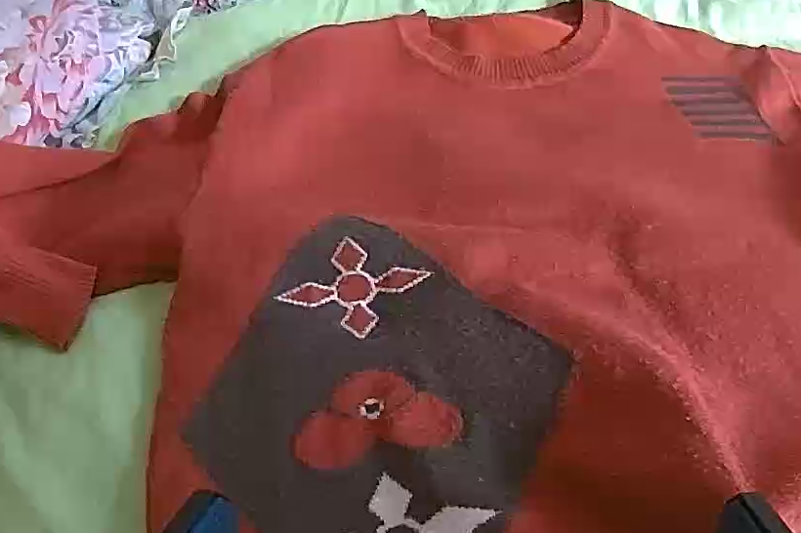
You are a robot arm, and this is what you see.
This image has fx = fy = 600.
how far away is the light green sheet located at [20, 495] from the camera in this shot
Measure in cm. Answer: Roughly 21.7 centimeters from the viewpoint.
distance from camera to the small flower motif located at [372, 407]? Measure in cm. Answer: I'd estimate 25.4 centimeters.
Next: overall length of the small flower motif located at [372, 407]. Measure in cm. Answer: 6.3 centimeters.
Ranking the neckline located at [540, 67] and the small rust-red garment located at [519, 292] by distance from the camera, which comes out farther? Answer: The farther one is the neckline.
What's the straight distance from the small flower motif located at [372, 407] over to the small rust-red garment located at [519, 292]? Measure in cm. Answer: That's roughly 9.2 centimeters.
